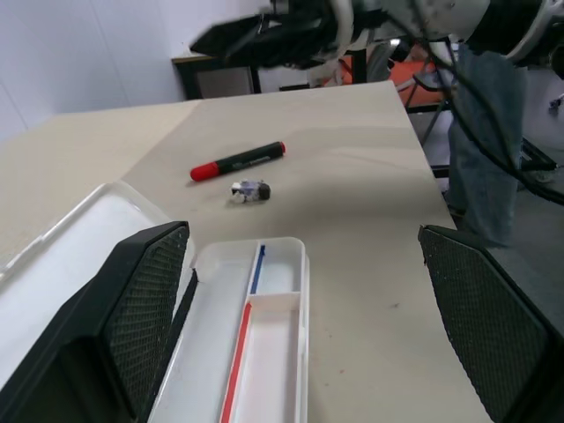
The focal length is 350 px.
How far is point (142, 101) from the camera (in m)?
0.999
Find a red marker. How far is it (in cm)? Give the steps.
Pixel: (275, 150)
Edges: (190, 176), (285, 147)
Size in the image = sqrt((285 - 190)**2 + (176 - 147)**2) = 99 px
Physical size ~ 12.5 cm
Distance from the camera = focal length * physical size / size in the image = 350 * 12.5 / 99 = 44.2 cm
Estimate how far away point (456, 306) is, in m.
0.082
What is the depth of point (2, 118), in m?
0.657
